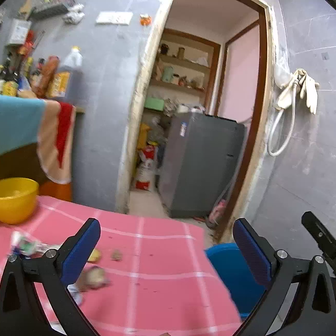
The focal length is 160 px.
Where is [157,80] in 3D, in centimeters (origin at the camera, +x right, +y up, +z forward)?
(-12.1, 105.1, 169.8)

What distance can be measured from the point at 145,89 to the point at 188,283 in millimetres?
700

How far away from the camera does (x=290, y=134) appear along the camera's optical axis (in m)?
0.645

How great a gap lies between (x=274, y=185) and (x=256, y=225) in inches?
10.99

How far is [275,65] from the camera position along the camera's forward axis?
1.974ft

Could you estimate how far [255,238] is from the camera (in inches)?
3.07

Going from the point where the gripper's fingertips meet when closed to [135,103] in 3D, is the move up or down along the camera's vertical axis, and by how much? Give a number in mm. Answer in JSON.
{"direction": "up", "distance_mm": 317}

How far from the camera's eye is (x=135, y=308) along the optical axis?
0.459ft

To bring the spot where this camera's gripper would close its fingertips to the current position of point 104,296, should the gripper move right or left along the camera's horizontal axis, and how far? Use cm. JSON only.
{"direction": "left", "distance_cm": 8.2}

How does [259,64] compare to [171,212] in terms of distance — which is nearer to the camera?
[259,64]

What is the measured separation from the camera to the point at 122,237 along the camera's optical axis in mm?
281

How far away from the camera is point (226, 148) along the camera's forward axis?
1.156m

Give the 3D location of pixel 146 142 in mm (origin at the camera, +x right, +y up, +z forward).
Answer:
(-230, 268, 1679)

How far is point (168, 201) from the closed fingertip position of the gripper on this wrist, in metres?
1.170

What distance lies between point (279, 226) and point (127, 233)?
0.806 meters

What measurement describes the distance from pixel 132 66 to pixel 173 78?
138.0 centimetres

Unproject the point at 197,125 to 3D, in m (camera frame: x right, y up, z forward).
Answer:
(0.205, 0.294, 1.049)

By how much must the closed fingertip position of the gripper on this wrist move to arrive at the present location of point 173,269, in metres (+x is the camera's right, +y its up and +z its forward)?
(0.012, -0.126, 0.094)

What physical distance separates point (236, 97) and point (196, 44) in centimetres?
103.3

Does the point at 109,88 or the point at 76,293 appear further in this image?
the point at 109,88

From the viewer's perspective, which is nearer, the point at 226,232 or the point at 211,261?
the point at 211,261

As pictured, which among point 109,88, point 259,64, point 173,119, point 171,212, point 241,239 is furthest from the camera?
point 173,119

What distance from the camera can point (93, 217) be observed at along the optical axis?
1.028 ft

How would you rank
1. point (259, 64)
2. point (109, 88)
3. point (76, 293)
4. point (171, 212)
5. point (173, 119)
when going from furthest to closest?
point (173, 119) → point (171, 212) → point (259, 64) → point (109, 88) → point (76, 293)

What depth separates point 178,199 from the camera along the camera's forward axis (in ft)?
3.916

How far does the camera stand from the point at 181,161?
111.7 cm

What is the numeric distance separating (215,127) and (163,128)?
2.161 feet
